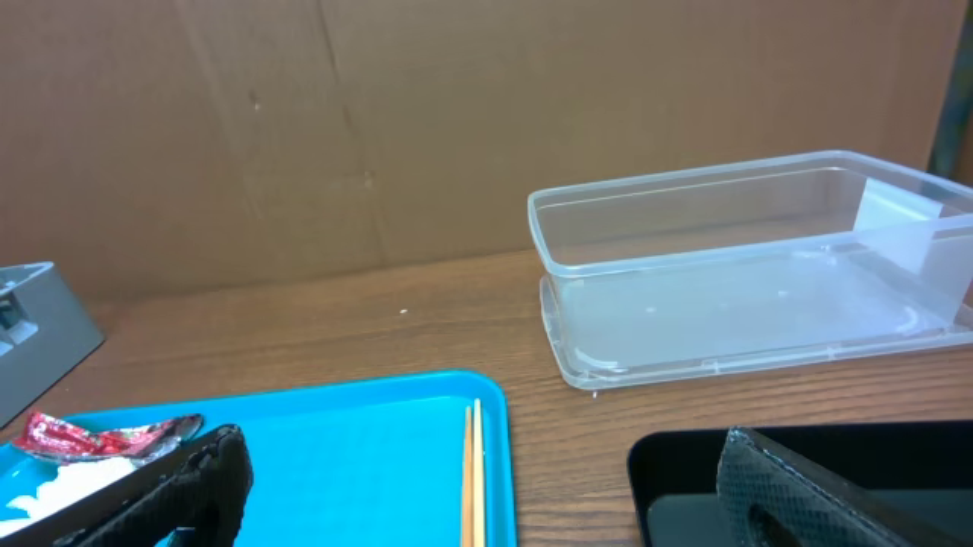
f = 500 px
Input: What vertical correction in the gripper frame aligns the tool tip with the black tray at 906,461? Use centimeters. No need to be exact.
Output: The TCP, moving up or down in the gripper's own frame to center on the black tray at 906,461, needs to go 13 cm down.
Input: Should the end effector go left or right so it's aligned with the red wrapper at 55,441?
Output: left
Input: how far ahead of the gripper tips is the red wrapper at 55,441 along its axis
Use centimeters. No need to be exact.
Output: 21 cm more.
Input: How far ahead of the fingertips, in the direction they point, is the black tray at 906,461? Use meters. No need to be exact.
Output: Looks like 0.12 m.
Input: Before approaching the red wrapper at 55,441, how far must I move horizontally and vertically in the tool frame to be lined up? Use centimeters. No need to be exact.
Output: Move the gripper 32 cm to the left and 20 cm down.
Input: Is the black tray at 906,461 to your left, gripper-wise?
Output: no
